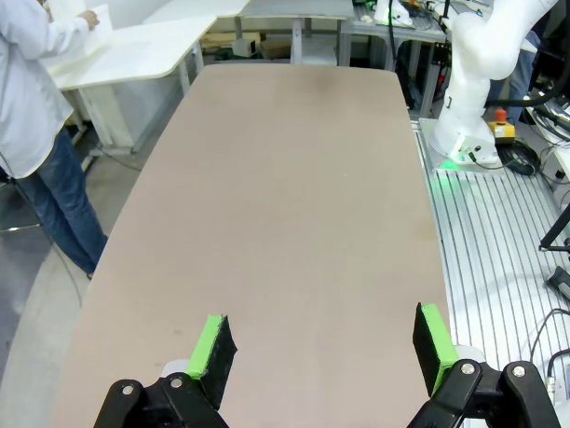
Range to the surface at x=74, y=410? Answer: As far as I can tell, the surface at x=74, y=410 is 380 millimeters from the camera.
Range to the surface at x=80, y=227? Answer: As far as I can tell, the surface at x=80, y=227 is 1212 millimeters from the camera.
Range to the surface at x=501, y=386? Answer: As far as I can tell, the surface at x=501, y=386 is 76 millimeters from the camera.
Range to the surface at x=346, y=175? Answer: As far as I can tell, the surface at x=346, y=175 is 668 millimeters from the camera.
